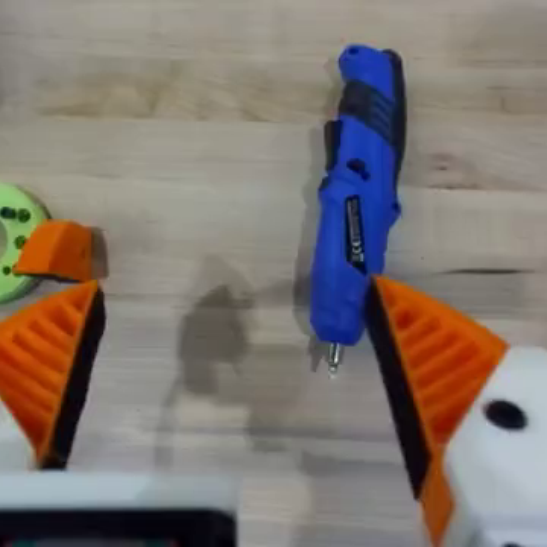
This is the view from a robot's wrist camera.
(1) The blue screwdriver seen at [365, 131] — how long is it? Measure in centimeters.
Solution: 20.0 cm.
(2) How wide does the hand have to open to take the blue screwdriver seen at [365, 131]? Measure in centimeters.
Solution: 5.1 cm.
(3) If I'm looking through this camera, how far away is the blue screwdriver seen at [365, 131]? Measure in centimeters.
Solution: 36.8 cm.
